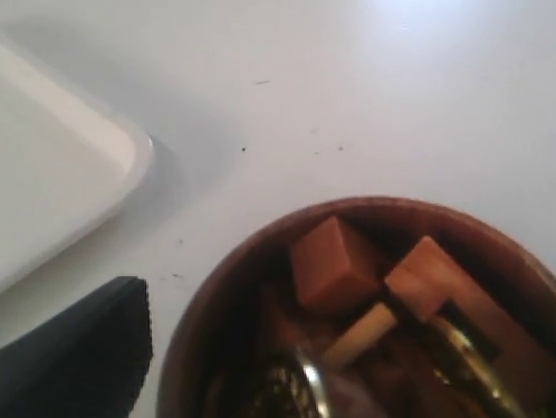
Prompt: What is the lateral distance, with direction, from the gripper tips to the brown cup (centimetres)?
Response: right: 3.6 centimetres

